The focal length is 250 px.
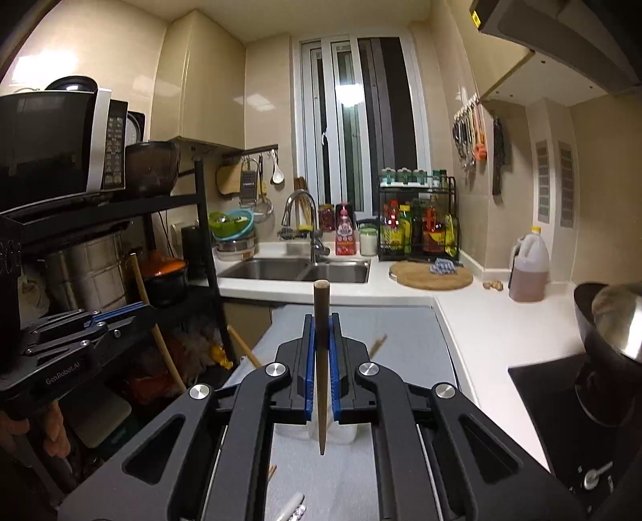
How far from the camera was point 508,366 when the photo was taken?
36.1cm

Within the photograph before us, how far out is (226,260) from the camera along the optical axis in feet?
4.260

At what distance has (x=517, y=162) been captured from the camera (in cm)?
63.0

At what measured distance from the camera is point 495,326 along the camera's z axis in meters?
0.513

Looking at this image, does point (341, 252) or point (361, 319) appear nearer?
point (361, 319)

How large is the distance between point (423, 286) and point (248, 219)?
3.217ft

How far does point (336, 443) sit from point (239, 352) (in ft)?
2.629

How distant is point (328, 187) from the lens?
1415mm

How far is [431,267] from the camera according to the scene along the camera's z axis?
3.084 ft

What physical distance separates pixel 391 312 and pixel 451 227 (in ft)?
1.938

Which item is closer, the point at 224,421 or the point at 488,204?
the point at 224,421

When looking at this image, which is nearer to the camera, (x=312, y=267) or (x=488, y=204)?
(x=488, y=204)

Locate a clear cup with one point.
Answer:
(344,435)

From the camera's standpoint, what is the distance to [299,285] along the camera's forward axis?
0.916 meters

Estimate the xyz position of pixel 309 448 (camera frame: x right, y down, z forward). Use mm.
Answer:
(-19, 305, 318)

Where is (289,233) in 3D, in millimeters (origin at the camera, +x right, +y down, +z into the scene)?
(-160, -146, 1243)

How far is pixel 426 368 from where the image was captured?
18.81 inches

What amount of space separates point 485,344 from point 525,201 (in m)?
0.597
